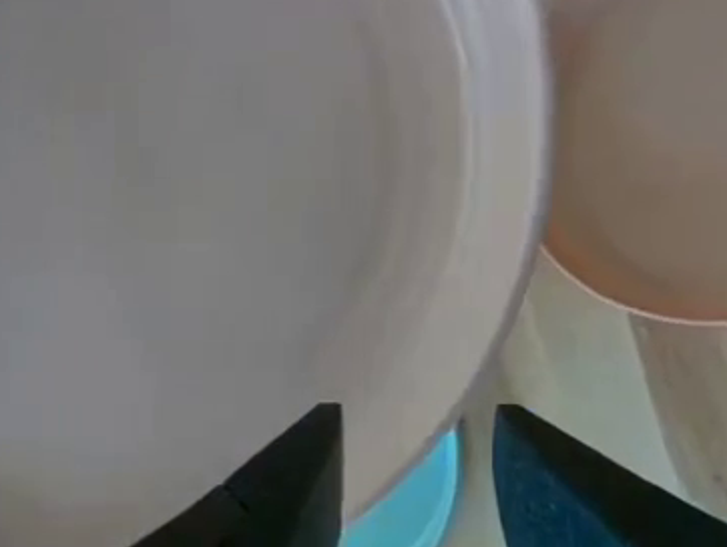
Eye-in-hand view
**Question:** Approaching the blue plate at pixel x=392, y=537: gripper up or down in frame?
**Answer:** Down.

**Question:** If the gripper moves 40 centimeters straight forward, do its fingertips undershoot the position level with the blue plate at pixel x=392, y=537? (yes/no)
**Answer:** No.

